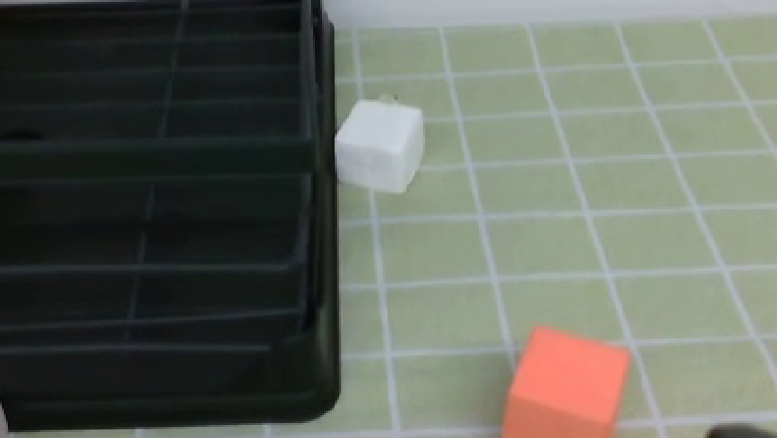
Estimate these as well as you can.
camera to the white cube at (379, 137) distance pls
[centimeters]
approximately 54.4 centimeters
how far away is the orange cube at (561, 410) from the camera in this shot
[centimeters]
approximately 40.5 centimeters
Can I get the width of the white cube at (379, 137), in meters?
approximately 0.043 meters
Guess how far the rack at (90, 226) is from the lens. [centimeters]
approximately 50.2 centimeters
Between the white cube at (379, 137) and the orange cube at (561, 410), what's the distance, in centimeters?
approximately 18.2 centimeters
